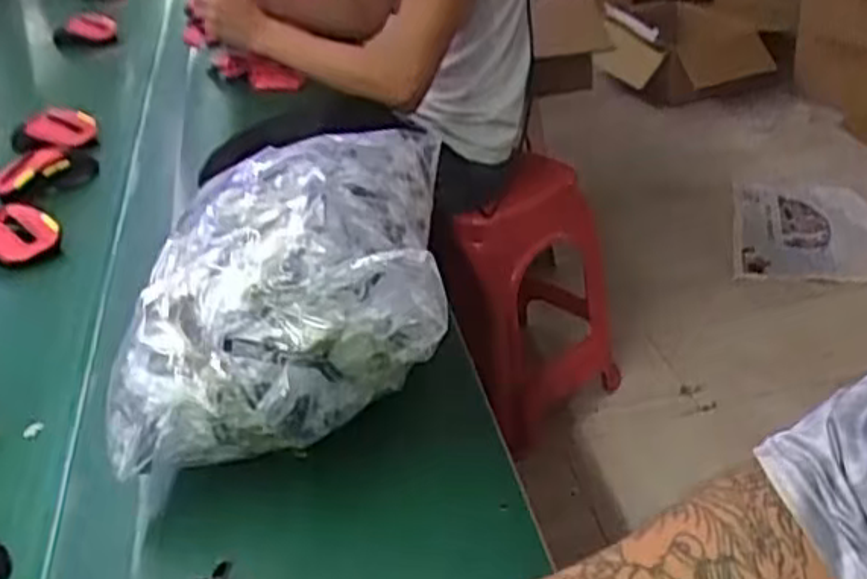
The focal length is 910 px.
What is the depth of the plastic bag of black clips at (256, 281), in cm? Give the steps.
Opposite edges: (276, 147), (276, 451)
Actual size ~ 22.7 cm
Size in pixels = 451 - 147 = 304 px
Depth = focal length * actual size / size in pixels = 910 * 22.7 / 304 = 68.0 cm
